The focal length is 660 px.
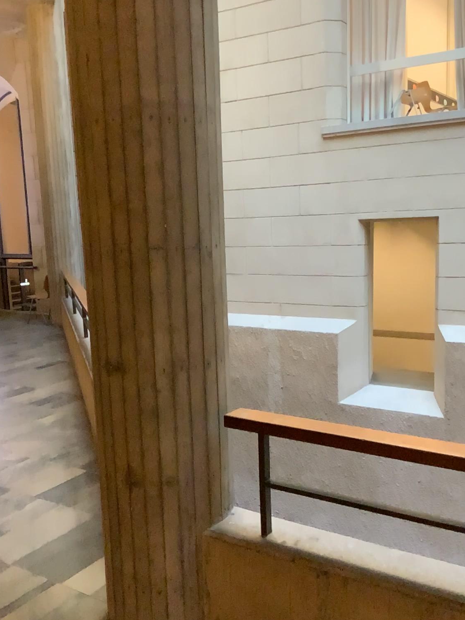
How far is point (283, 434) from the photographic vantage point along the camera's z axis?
91.6 inches

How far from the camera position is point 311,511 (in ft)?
8.09

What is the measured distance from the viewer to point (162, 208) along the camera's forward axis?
7.38ft

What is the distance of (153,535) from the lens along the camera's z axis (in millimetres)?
2431

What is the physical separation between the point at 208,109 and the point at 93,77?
0.41m

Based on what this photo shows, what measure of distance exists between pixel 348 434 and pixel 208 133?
3.81 ft

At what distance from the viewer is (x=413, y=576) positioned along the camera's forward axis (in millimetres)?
2083

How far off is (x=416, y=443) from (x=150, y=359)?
3.08ft

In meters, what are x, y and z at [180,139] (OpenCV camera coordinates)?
(-0.18, -0.58, 2.23)

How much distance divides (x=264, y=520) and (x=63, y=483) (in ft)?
6.61

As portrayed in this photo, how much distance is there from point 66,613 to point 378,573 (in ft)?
4.49

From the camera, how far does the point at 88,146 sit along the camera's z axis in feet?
7.54

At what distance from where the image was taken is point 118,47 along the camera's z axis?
217cm

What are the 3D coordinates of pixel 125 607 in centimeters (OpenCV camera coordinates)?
(-42, 116, 253)

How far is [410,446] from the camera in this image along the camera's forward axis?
2.12m

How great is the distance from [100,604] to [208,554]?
647 mm

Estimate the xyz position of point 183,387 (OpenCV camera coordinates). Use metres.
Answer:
(-0.18, 0.28, 2.37)

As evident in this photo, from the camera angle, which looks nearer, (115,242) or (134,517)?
(115,242)

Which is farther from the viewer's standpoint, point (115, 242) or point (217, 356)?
point (217, 356)

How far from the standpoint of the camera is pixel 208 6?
2349 millimetres
